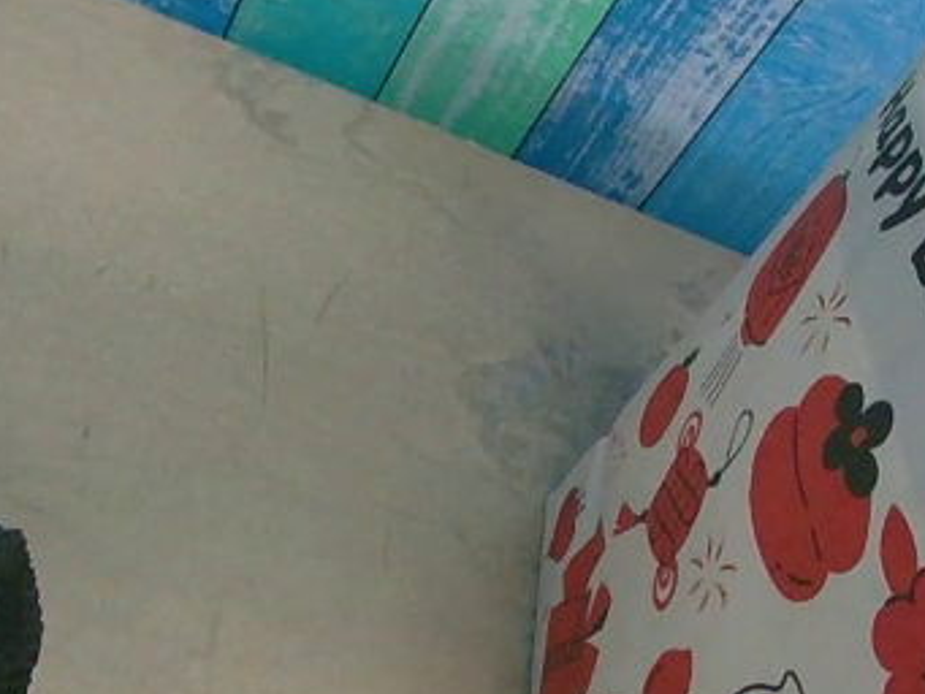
> How much do the fingers need to go left or right to get in line with the bag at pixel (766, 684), in centimetres?
right by 6.2 centimetres
> What's the approach distance from the fingertips to the bag, in centimetres?
10.8 centimetres
